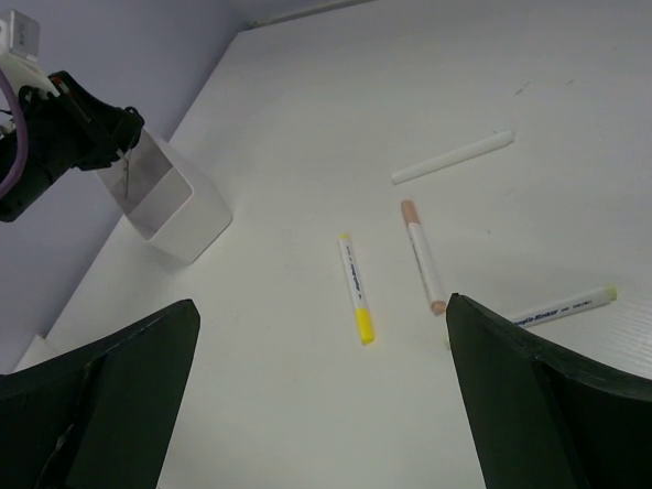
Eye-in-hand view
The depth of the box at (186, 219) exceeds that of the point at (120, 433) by 17.8 inches.
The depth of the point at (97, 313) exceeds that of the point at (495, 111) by 10.5 inches.
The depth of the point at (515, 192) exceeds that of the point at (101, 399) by 10.9 inches.
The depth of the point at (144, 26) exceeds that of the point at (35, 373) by 27.4 inches.
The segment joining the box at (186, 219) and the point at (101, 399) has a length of 19.0 inches.
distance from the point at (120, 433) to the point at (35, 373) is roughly 0.9 inches
